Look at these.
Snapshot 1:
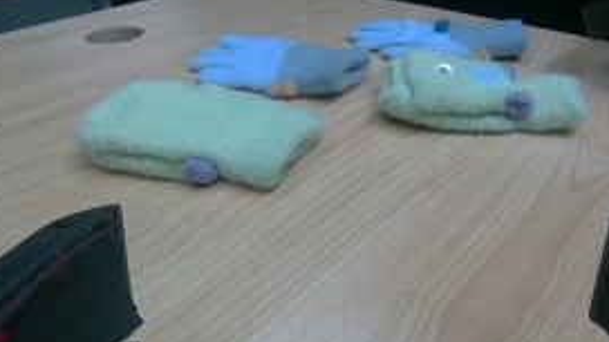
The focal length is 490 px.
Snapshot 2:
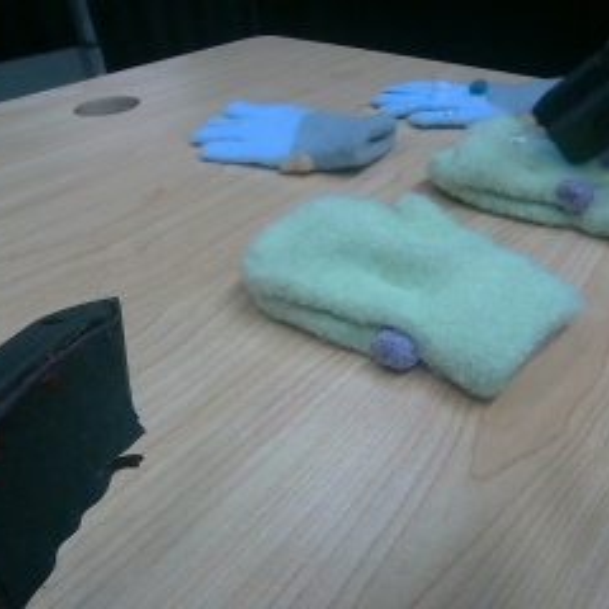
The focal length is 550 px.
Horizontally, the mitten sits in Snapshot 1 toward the left.
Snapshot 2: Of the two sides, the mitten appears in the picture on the right.
